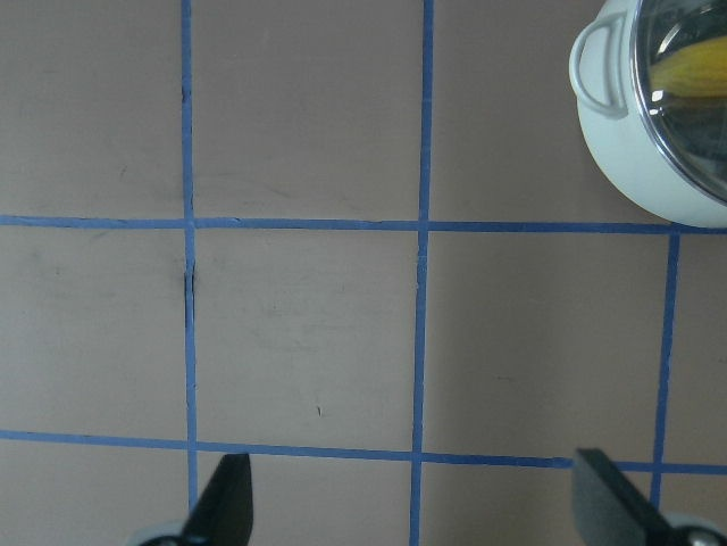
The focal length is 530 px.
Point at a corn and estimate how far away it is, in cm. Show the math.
Position in the image: (695, 71)
Edges: (688, 46), (688, 97)
Apparent size = 97 - 46 = 51 px
Real size ~ 3.9 cm
Depth = focal length * real size / apparent size = 530 * 3.9 / 51 = 40.5 cm
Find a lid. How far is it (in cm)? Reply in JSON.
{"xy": [679, 34], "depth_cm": 43.9}
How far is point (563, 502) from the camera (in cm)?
53.5
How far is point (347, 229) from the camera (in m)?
0.529
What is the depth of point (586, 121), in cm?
45.5
